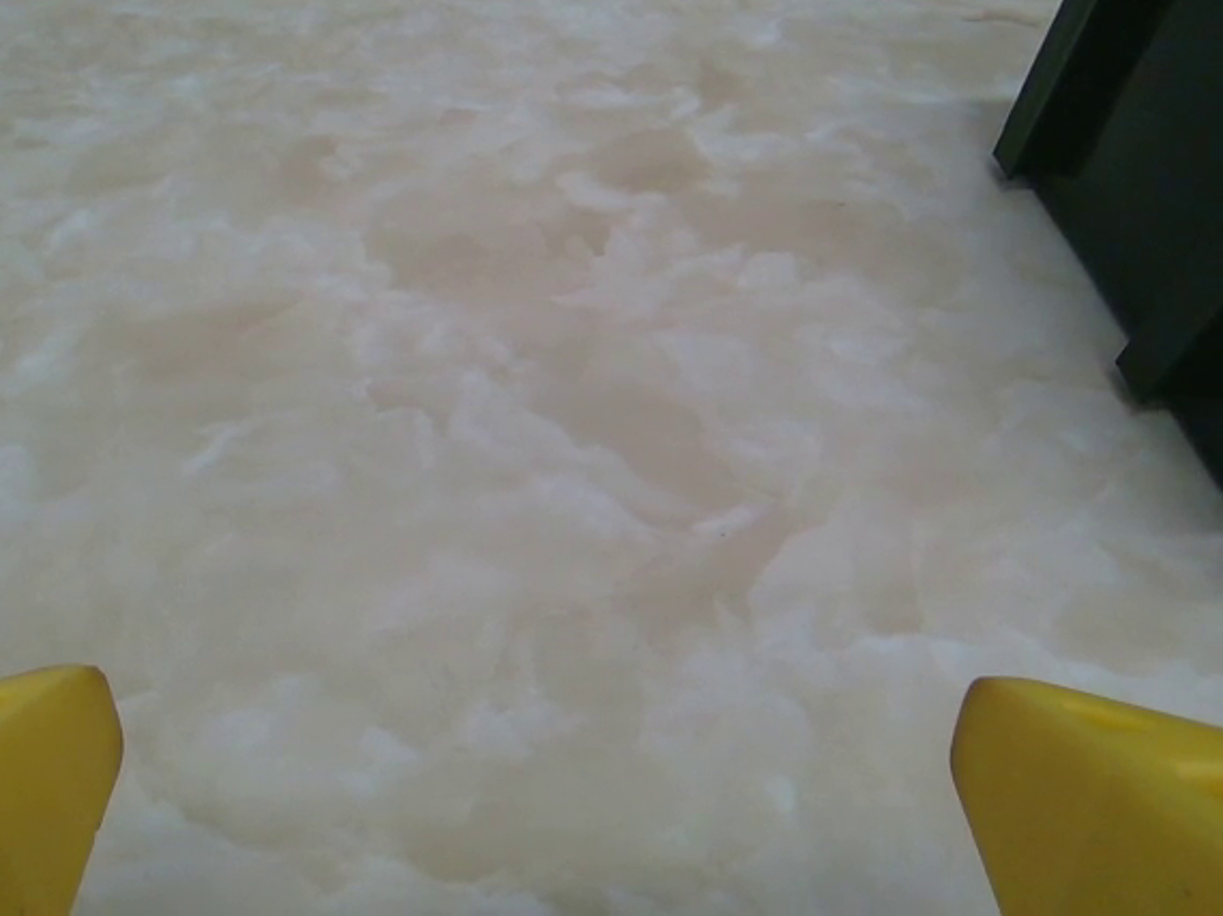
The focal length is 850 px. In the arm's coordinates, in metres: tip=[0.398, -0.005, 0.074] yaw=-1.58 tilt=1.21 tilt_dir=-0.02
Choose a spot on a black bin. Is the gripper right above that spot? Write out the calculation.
Black bin: pixel (1114, 131)
Going straight down, the gripper lands at: (526, 869)
Offset right in the picture: about 0.152 m
Offset up in the picture: about 0.164 m
Picture right, in the arm's axes = (cos(yaw), sin(yaw)) = (cos(-1.58), sin(-1.58)) = (-0.009, -1.000)
Picture up, in the arm's axes = (-sin(yaw), cos(yaw)) = (1.000, -0.009)
Move = offset right * picture right + offset up * picture up = 0.152 * (-0.009, -1.000) + 0.164 * (1.000, -0.009) = (0.163, -0.153) m
New position = tip + move = (0.398, -0.005) + (0.163, -0.153) = (0.561, -0.158) m
Length of the move = sqrt(0.163^2 + (-0.153)^2) = 0.224 m
Lined up (within 0.02 m)? 0.224 >= 0.02, so no
